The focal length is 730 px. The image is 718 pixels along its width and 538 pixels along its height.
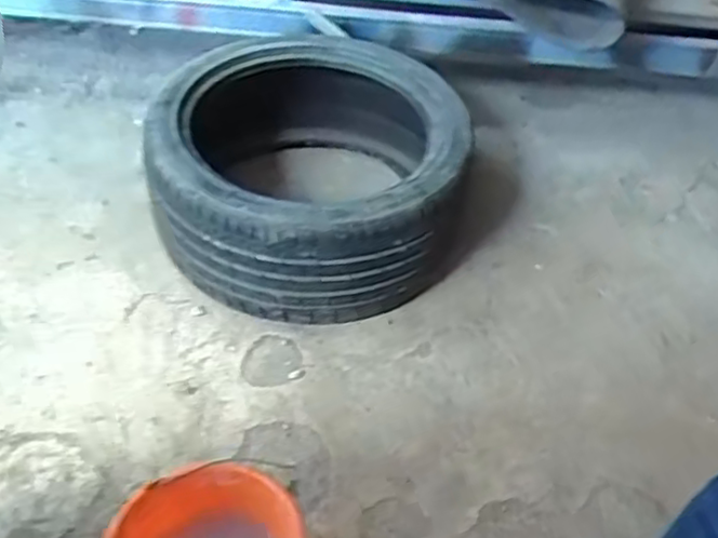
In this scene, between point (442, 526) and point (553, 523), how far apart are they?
6.78 inches

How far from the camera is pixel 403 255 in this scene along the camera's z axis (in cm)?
128.6

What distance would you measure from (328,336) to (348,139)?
537mm

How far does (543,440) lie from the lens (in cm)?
122.5

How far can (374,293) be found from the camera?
132.1cm

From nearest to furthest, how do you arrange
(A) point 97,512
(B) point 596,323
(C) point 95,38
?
(A) point 97,512 → (B) point 596,323 → (C) point 95,38

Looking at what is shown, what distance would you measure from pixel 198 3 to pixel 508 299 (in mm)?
909

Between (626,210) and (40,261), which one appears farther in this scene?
(626,210)

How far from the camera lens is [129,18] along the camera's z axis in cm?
160.4

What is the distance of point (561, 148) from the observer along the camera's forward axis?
5.585 feet

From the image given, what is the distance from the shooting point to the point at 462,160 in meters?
1.279

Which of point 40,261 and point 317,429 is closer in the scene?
point 317,429

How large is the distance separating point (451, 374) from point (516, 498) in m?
0.230

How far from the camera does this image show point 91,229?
1.487 m

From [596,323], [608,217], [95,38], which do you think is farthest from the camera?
[95,38]

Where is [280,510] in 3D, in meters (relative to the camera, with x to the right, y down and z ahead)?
(-0.103, 0.317, 0.960)

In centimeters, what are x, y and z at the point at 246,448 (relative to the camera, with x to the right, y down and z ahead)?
(-17.9, 28.6, 116.2)

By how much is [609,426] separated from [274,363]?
586 millimetres

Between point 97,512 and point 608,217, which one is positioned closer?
point 97,512

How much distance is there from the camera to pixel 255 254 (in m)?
1.210

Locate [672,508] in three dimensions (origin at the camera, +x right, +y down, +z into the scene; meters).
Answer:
(0.497, 0.380, 1.161)

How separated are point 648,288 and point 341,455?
0.691 metres

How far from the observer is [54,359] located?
124.7cm
